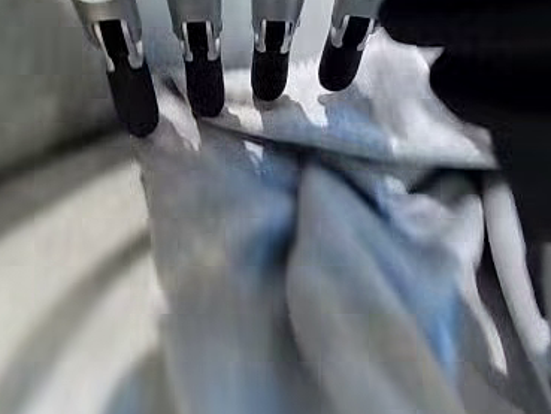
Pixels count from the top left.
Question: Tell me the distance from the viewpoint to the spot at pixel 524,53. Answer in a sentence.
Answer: The spot at pixel 524,53 lies at roughly 6 centimetres from the camera.

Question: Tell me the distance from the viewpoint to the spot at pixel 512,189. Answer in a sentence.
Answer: The spot at pixel 512,189 lies at roughly 7 centimetres from the camera.

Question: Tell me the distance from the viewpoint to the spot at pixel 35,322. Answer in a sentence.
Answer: The spot at pixel 35,322 lies at roughly 13 centimetres from the camera.

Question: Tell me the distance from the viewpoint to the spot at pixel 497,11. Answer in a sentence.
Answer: The spot at pixel 497,11 lies at roughly 5 centimetres from the camera.

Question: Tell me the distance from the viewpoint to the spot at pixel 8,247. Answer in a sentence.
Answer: The spot at pixel 8,247 lies at roughly 14 centimetres from the camera.

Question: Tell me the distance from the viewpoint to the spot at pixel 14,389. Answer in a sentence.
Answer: The spot at pixel 14,389 lies at roughly 12 centimetres from the camera.

